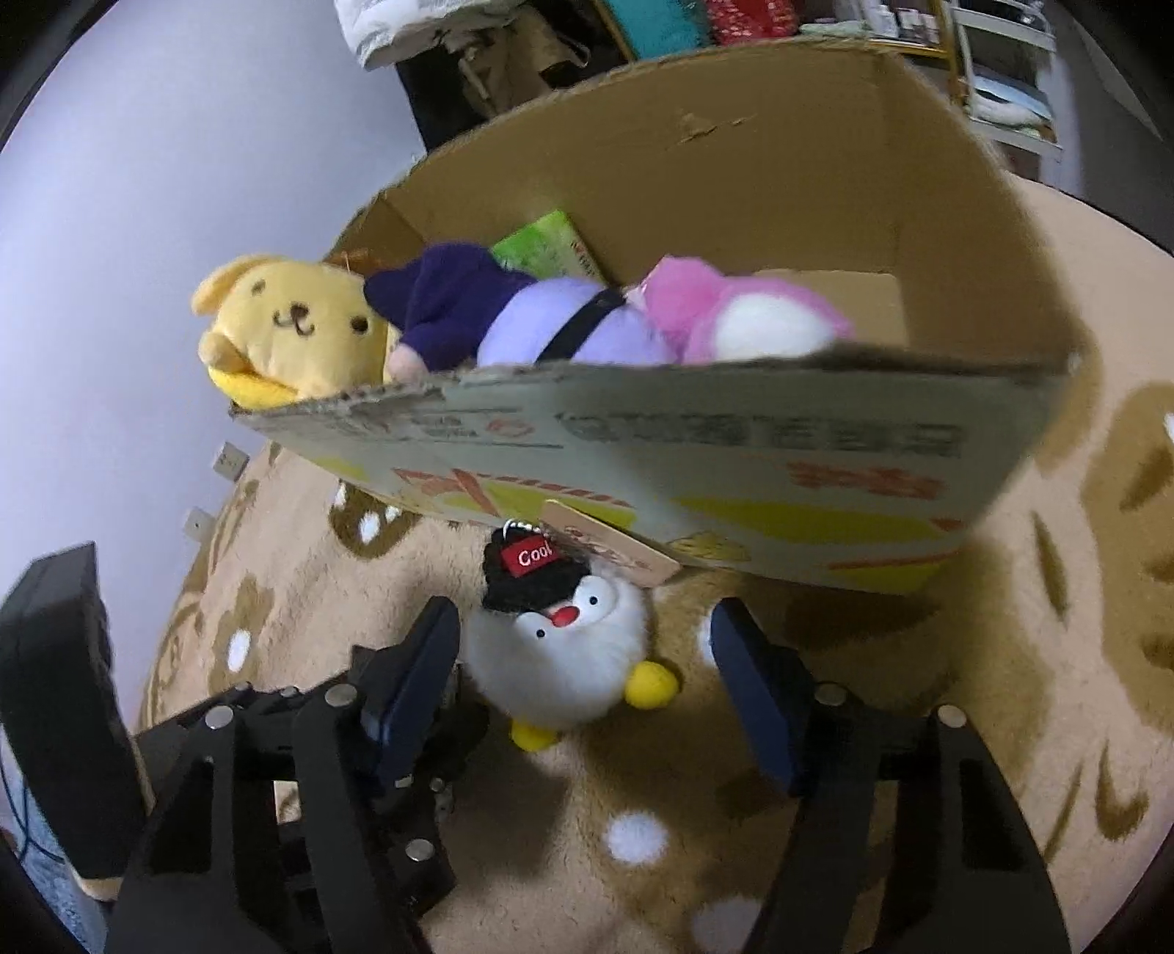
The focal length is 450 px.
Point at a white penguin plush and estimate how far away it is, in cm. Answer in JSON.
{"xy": [565, 660], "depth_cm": 12.4}
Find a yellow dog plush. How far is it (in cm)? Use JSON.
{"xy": [293, 330], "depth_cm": 12.5}
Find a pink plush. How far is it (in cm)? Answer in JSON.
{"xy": [734, 315], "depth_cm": 6.0}
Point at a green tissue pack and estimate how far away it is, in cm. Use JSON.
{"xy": [551, 245], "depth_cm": 17.0}
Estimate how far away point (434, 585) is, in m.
0.197
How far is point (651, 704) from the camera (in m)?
0.126
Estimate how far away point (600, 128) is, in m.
0.136
